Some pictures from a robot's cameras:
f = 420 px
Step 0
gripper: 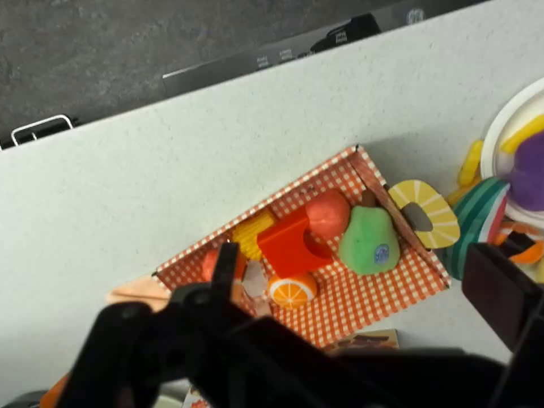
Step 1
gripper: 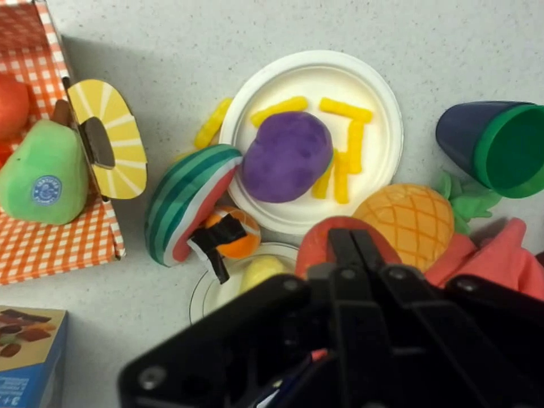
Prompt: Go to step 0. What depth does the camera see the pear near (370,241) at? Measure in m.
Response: 0.444 meters, roughly.

